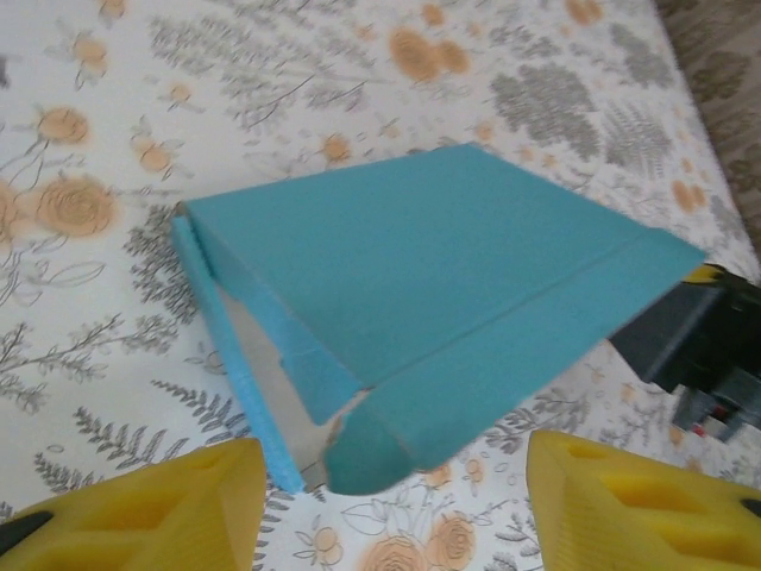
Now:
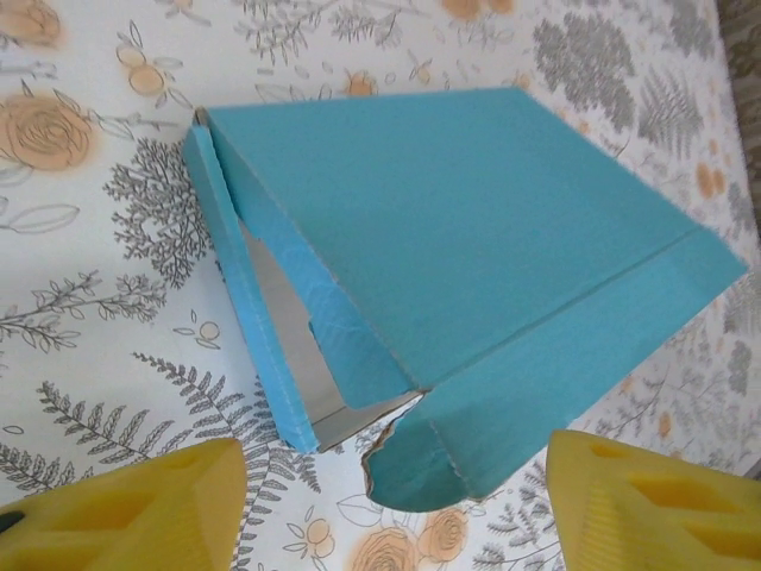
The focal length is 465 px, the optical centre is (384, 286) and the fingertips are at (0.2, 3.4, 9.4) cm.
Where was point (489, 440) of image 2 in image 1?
[434, 420]
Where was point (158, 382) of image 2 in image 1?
[174, 405]
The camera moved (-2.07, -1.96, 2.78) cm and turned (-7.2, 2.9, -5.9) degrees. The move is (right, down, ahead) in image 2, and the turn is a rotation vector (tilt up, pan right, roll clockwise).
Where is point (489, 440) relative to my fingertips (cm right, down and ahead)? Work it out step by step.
In image 1: (434, 420)
Lens distortion: small
Corrected for the turn = (434, 420) rotated by (7.2, -2.9, 5.9) degrees = (399, 361)
Shift in x = 399 − 489 = -90 px
Pixels from centre = 399 − 384 = 15 px
Depth = (focal length × move right − pixels from centre × move ahead) ÷ shift = (465 × (-2.07) − 15 × 2.78) ÷ (-90) = (-962.55 − 41.7) ÷ (-90) = -1004.25 ÷ (-90) = 11.2 cm
Right of the camera = (x − centre x) × depth ÷ focal length = (489 − 384) × 11.2 ÷ 465 = 2.5 cm
Down from the camera = (y − centre y) × depth ÷ focal length = (440 − 286) × 11.2 ÷ 465 = 3.7 cm
Offset = (right, down, depth) − fingertips = (2.5, 3.7, 11.2) − (0.2, 3.4, 9.4) = (2.3, 0.3, 1.8) cm
Between the fingers? maybe
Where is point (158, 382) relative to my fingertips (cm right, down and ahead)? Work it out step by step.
In image 1: (174, 405)
Lens distortion: small
Corrected for the turn = (174, 405) rotated by (7.2, -2.9, 5.9) degrees = (142, 323)
Shift in y = 323 − 382 = -59 px
Pixels from centre = 323 − 286 = 37 px
Depth = (focal length × move down − pixels from centre × move ahead) ÷ shift = (465 × (-1.96) − 37 × 2.78) ÷ (-59) = (-911.4 − 102.86) ÷ (-59) = -1014.26 ÷ (-59) = 17.2 cm
Right of the camera = (x − centre x) × depth ÷ focal length = (158 − 384) × 17.2 ÷ 465 = -8.4 cm
Down from the camera = (y − centre y) × depth ÷ focal length = (382 − 286) × 17.2 ÷ 465 = 3.6 cm
Offset = (right, down, depth) − fingertips = (-8.4, 3.6, 17.2) − (0.2, 3.4, 9.4) = (-8.6, 0.2, 7.8) cm
Between the fingers? no
